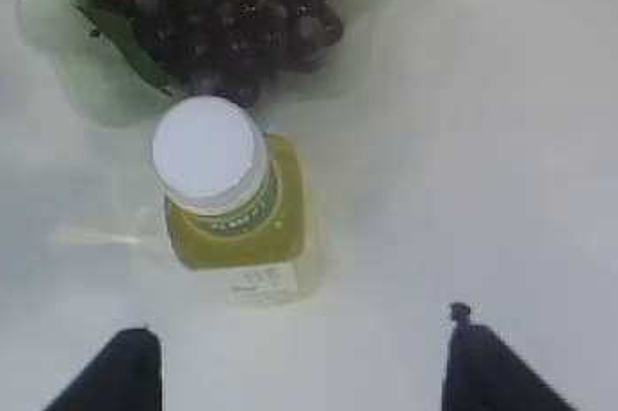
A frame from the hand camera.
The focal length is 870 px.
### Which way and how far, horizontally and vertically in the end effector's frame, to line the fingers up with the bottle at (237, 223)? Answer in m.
Left: 0.022 m and down: 0.070 m.

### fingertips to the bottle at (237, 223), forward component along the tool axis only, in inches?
Approx. 8.0 in.

